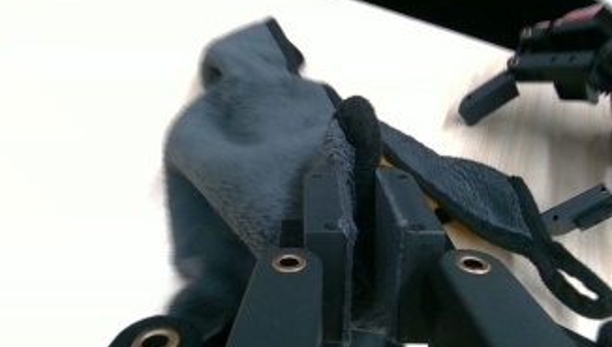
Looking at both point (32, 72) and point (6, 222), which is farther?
point (32, 72)

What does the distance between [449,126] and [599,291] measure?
13.7 centimetres

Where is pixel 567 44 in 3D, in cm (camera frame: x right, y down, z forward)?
(16.4, -8.1, 24.8)

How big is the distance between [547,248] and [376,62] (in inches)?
7.50

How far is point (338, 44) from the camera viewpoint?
0.344m

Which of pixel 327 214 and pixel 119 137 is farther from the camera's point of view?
pixel 119 137

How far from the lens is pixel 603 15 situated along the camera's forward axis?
0.683 ft

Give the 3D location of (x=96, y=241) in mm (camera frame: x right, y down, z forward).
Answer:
(-107, 34, 211)

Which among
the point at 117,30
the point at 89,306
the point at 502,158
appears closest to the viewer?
the point at 89,306

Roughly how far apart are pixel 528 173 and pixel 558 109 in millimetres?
84

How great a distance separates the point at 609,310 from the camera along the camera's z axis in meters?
0.193

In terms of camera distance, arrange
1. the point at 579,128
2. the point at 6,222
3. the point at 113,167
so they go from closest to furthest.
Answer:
the point at 6,222, the point at 113,167, the point at 579,128

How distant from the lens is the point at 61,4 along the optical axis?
344 mm

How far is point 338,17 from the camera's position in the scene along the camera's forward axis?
370mm

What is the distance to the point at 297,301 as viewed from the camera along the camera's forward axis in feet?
0.206

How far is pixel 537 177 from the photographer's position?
0.261 m

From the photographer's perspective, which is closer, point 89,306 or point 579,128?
point 89,306

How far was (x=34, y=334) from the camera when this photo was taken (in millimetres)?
180

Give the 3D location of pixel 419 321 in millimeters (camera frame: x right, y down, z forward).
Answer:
(22, 29, 80)

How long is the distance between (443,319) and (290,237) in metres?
0.036

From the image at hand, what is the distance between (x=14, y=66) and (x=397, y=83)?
27.7cm

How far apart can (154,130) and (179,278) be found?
106mm

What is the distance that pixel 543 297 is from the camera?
20.7 cm
